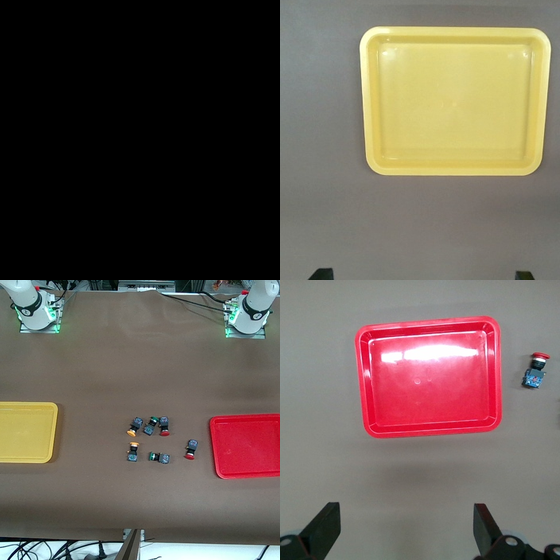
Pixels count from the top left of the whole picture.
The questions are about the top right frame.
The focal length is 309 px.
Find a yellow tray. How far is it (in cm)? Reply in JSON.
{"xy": [453, 99], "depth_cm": 58.2}
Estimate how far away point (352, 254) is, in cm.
66.1
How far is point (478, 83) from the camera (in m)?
0.575
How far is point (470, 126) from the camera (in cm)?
59.5
